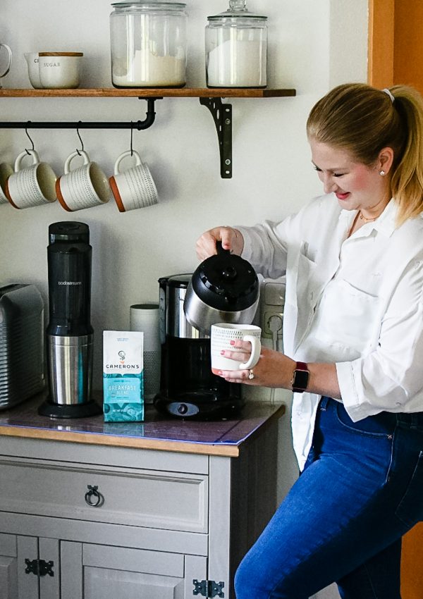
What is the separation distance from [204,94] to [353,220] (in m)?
0.56

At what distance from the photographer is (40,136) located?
2.55 meters

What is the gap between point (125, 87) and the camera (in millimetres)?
2258

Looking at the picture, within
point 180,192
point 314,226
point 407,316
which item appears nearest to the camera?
point 407,316

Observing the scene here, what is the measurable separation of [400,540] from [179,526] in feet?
1.74

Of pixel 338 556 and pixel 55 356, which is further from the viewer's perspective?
pixel 55 356

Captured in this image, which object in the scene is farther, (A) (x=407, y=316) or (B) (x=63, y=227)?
(B) (x=63, y=227)

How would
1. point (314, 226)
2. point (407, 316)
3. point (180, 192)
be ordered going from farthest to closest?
point (180, 192) > point (314, 226) > point (407, 316)

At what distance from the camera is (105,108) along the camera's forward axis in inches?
98.0

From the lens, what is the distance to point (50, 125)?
96.3 inches

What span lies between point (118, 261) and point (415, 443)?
3.70 ft

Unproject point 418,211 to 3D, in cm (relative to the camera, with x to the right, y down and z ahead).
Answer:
(41, -17, 175)

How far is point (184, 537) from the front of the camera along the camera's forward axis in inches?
84.5

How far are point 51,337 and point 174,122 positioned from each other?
2.26ft

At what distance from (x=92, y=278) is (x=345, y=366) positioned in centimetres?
108

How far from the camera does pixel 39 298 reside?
2.53 meters

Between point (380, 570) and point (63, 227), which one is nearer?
point (380, 570)

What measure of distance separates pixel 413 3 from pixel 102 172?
972 mm

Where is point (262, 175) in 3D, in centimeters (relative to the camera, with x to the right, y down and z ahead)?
(14, -34, 242)

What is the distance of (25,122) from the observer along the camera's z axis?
2.50 metres

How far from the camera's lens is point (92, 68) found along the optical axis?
8.14 feet

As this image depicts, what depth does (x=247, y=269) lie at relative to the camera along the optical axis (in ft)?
5.90

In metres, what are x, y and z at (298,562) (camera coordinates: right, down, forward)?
(0.17, 0.52, 1.72)
